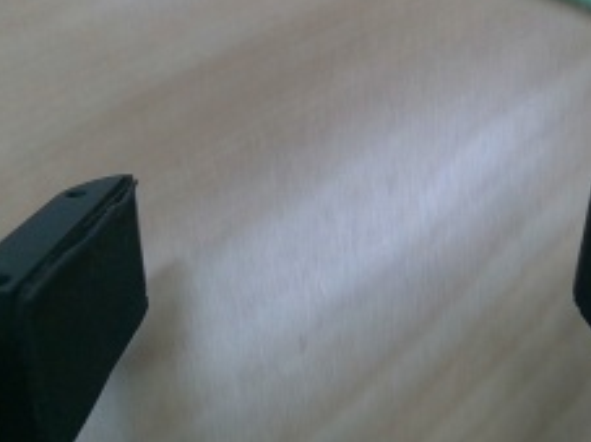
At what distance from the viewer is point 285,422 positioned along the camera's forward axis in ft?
0.35

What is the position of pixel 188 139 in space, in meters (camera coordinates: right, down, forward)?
(-0.024, -0.019, 0.129)

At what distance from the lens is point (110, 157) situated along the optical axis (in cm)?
12.7

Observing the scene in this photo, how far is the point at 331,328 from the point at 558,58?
0.09 m

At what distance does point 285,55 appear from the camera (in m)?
0.14

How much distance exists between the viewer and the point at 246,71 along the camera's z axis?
137 mm

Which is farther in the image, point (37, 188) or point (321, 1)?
point (321, 1)

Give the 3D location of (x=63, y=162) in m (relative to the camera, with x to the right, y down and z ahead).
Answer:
(-0.051, -0.013, 0.127)

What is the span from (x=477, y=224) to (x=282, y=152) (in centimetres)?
4.6

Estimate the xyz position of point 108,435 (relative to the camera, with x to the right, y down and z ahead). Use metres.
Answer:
(-0.034, 0.039, 0.105)

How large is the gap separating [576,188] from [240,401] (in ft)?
0.29

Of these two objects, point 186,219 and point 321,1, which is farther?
point 321,1

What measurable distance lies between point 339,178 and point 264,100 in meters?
0.03

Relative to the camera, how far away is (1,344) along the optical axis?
6.7 centimetres

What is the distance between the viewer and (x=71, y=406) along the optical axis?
7.6 cm

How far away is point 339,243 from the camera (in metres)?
0.12

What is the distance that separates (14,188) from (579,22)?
0.14 m

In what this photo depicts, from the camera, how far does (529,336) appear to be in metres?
0.11

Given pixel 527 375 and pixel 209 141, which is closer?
pixel 527 375

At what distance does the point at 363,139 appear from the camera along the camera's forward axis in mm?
130

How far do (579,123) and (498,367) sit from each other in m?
0.06
